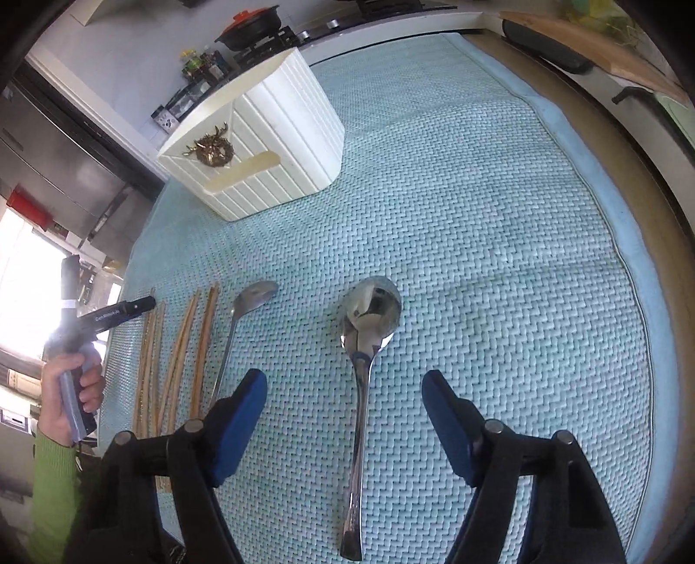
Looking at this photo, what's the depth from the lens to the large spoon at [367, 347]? Depth: 15.7 cm.
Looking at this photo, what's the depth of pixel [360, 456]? Depth: 13.6 cm.
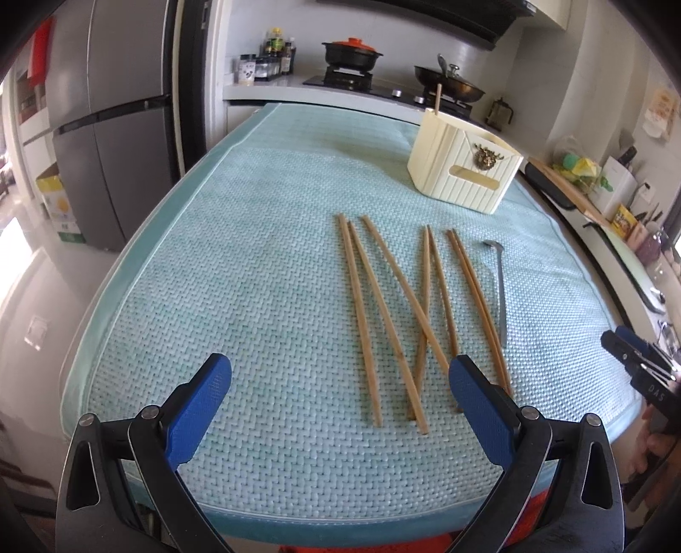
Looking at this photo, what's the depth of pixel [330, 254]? Depth: 26.3 cm.
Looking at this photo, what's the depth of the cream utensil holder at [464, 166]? Depth: 33.9 cm.
